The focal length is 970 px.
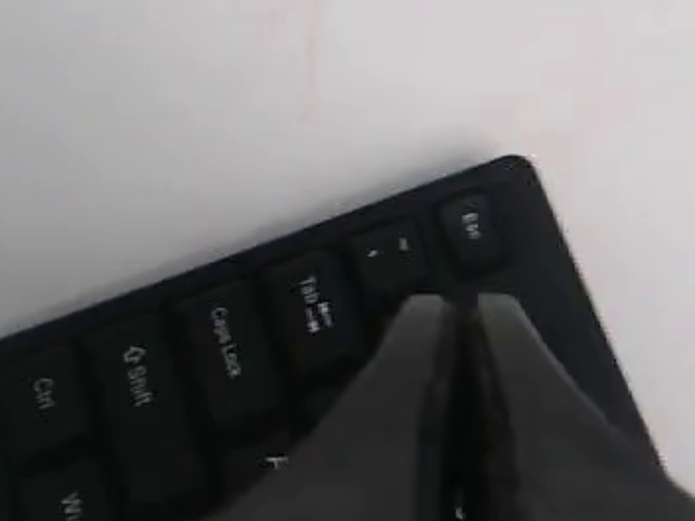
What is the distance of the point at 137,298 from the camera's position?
220mm

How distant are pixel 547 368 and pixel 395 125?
155mm

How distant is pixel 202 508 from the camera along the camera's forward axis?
205 millimetres

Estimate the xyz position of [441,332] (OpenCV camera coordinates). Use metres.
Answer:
(0.010, 0.008, 0.105)

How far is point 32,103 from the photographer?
0.822 ft

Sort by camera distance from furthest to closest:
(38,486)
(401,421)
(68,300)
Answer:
(68,300) → (38,486) → (401,421)

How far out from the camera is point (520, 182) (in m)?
0.22

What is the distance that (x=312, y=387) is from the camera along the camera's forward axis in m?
0.21

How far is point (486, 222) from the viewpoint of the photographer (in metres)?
0.21

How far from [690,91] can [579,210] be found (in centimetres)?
4.5

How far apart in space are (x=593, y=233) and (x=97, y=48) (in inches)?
5.30

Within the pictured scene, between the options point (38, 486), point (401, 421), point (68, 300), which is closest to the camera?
point (401, 421)

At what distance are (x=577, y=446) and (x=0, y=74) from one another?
21.1 centimetres

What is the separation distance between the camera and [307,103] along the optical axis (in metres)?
0.25

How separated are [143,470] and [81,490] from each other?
0.49 inches

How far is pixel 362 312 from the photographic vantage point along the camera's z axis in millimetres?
212

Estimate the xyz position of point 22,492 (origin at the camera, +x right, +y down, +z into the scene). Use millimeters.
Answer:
(-64, 45, 210)

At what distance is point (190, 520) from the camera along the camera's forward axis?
0.670 ft

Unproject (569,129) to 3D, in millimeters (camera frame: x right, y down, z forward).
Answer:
(57, -33, 243)

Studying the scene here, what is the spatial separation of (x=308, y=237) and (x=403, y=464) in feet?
0.47

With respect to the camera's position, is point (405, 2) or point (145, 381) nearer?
point (145, 381)

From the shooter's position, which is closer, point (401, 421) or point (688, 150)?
point (401, 421)
